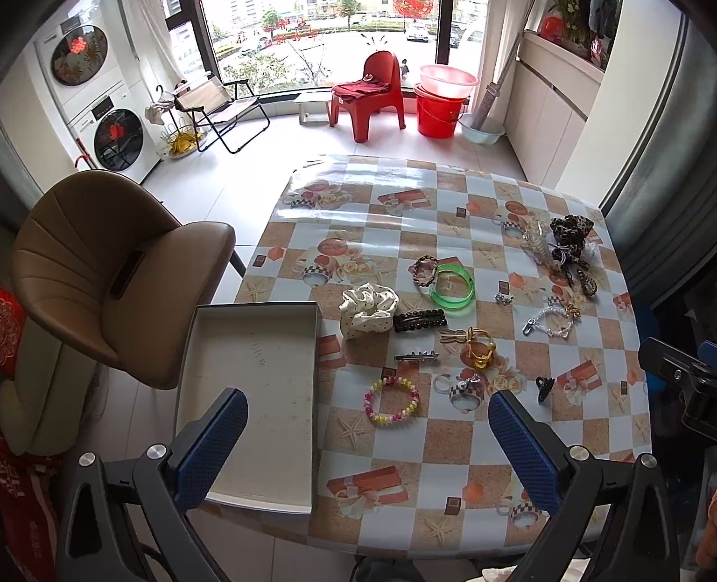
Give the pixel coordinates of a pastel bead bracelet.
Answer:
(391, 402)

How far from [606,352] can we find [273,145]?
201.8 centimetres

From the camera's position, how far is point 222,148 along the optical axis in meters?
1.793

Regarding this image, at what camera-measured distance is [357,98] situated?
1.396 metres

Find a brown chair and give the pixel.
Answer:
(107, 269)

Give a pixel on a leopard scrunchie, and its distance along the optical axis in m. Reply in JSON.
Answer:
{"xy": [570, 230], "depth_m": 0.455}

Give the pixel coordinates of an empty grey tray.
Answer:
(251, 395)

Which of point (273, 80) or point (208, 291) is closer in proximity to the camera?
point (208, 291)

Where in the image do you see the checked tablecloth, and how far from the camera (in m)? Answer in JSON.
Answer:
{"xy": [457, 437], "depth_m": 0.330}

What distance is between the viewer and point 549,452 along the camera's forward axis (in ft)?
0.209

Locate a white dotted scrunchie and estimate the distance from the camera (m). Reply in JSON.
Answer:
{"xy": [367, 310], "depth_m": 0.408}

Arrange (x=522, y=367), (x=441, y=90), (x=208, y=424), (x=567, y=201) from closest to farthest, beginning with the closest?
(x=208, y=424) → (x=522, y=367) → (x=567, y=201) → (x=441, y=90)

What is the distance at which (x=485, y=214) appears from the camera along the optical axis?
52.4cm

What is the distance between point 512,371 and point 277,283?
397 millimetres

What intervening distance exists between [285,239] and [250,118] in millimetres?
2130

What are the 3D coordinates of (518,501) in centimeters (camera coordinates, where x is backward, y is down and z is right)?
(-26.8, 28.4, 21.8)

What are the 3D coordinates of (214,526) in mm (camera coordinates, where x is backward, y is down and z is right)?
(-659, 815, -520)

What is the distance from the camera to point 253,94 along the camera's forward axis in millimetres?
1708

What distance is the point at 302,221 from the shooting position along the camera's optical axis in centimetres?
53.9

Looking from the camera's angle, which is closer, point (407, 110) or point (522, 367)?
point (522, 367)

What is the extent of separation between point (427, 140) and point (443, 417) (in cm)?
175.5

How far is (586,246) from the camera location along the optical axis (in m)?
0.466

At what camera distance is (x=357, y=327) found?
1.247 feet
